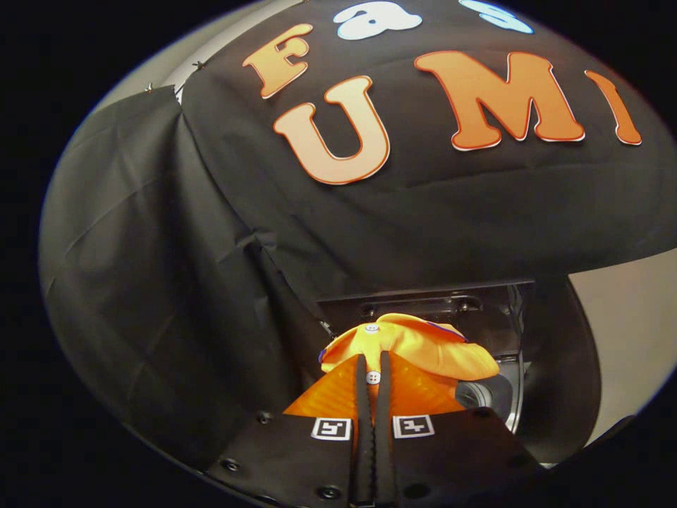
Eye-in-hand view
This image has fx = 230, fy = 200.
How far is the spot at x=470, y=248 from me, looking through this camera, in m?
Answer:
0.595
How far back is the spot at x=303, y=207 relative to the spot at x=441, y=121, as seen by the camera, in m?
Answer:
0.353
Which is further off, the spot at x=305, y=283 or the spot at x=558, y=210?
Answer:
spot at x=305, y=283
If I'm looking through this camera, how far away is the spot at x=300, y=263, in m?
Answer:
0.871
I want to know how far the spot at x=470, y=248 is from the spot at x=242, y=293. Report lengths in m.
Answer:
0.759
